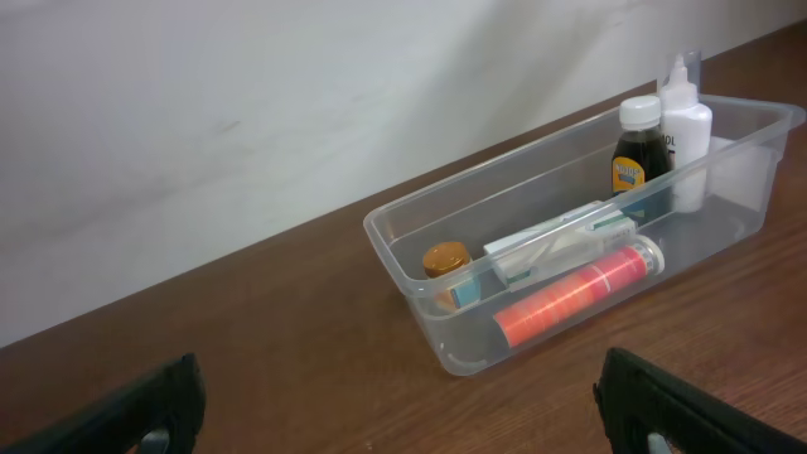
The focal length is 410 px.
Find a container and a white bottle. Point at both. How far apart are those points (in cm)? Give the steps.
Container: pixel (542, 180), depth ≈ 39.3 cm
White bottle: pixel (685, 115), depth ≈ 34.1 cm
Gap in the image plane ≈ 11.5 cm
Depth gap = 39.3 - 34.1 = 5.2 cm
Distance = √(gap in the image plane² + depth gap²) = √(11.5² + 5.2²) = 12.6 cm
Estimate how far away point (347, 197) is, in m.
0.642
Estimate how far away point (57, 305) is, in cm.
58.3
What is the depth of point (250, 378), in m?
0.373
